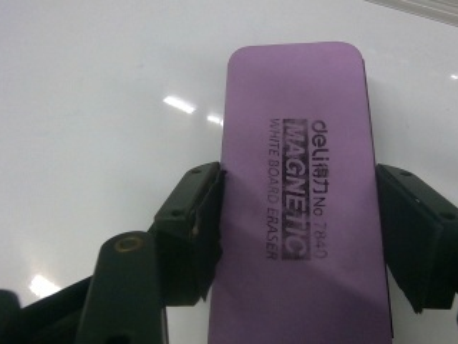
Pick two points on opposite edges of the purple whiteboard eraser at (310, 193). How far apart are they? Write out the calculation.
Actual size ≈ 4.2 cm
Endpoints: (225, 193), (375, 193)
Size in the image = 375 - 225 = 150 px
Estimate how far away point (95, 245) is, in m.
0.12
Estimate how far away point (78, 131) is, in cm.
14.3
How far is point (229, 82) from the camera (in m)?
0.10
